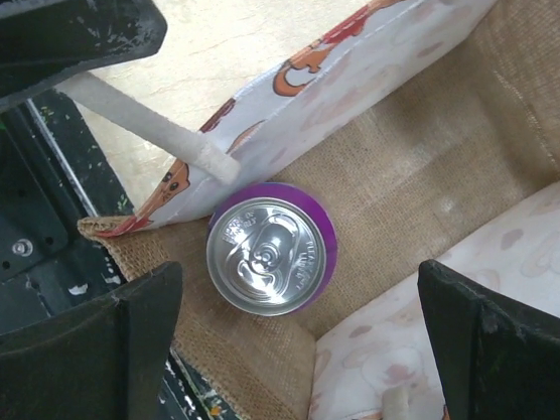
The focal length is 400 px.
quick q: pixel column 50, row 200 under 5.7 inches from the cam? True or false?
false
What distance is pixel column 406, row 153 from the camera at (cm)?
27.5
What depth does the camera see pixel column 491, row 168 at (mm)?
267
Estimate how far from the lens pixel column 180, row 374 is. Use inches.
12.2
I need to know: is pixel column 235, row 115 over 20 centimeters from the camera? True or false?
false
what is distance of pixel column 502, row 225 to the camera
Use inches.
9.9
